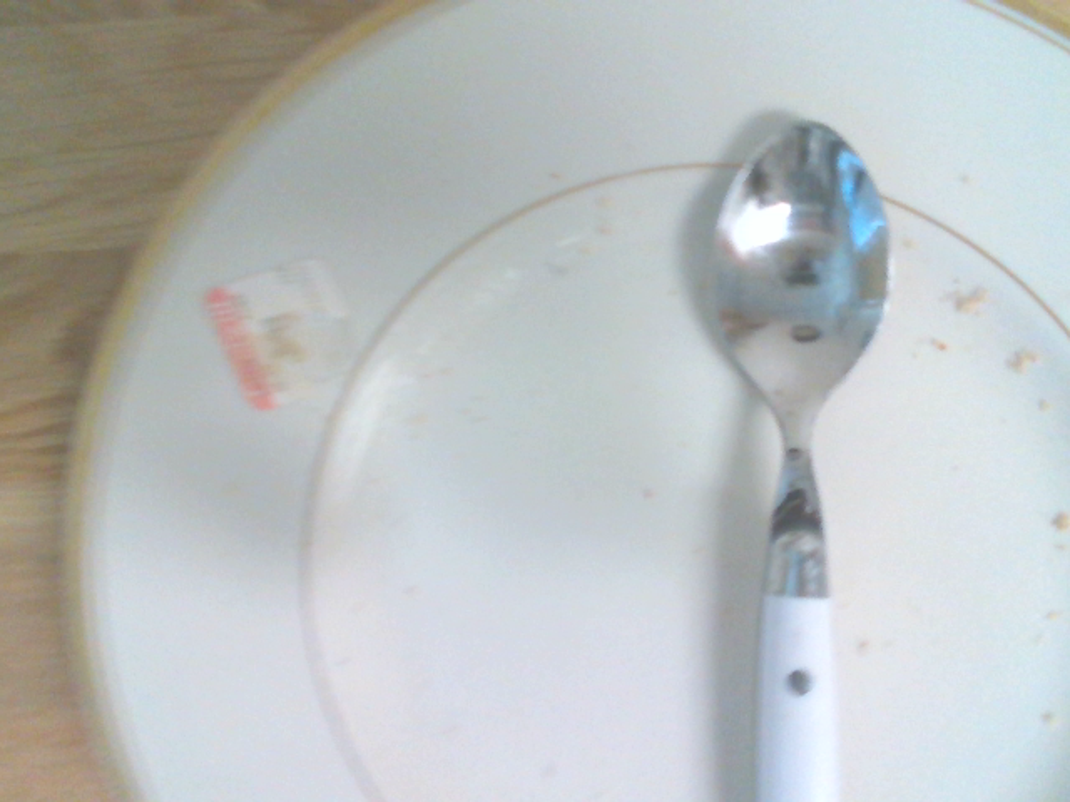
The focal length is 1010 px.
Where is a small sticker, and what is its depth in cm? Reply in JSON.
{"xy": [283, 336], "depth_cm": 21.8}
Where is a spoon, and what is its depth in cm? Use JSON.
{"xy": [799, 336], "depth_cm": 21.4}
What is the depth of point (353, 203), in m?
0.220
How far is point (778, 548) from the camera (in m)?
0.211
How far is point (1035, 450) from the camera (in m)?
0.215
